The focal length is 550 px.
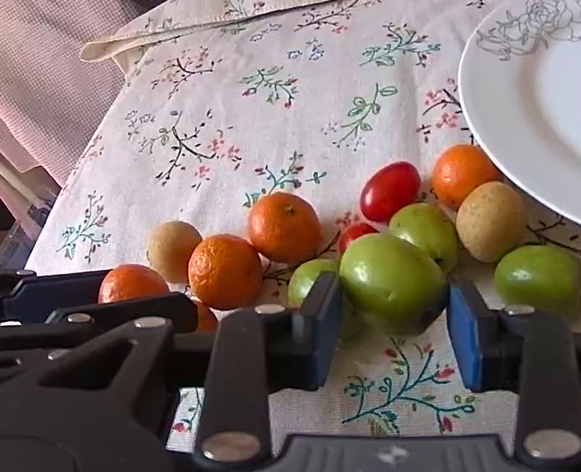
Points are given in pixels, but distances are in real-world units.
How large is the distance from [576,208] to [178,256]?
17.4 cm

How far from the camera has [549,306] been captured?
0.548 ft

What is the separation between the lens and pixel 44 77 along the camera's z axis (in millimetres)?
589

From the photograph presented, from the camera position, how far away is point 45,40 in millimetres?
556

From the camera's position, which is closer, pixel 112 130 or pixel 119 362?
pixel 119 362

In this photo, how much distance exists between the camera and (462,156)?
212 mm

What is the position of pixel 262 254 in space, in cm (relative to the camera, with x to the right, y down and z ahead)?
(-1.2, 0.8, 23.7)

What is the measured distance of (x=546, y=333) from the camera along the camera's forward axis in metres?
0.085

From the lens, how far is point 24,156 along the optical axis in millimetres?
726

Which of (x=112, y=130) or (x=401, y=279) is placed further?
(x=112, y=130)

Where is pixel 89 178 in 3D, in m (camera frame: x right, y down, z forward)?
(-0.138, -0.035, 0.355)

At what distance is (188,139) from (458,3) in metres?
0.192

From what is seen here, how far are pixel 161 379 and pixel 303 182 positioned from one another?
19.6 cm

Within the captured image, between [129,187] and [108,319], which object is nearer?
[108,319]

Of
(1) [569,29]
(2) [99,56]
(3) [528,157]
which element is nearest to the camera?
(3) [528,157]

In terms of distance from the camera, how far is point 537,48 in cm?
24.9

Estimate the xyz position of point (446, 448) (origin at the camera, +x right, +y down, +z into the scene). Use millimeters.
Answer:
(17, 25, 59)

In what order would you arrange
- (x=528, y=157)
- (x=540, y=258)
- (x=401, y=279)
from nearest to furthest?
(x=401, y=279), (x=540, y=258), (x=528, y=157)

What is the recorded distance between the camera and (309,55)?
13.32 inches

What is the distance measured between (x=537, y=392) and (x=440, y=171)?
0.160 meters

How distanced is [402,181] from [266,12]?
0.729 feet

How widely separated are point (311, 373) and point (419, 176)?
6.43 inches

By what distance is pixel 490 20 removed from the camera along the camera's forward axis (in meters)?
0.260
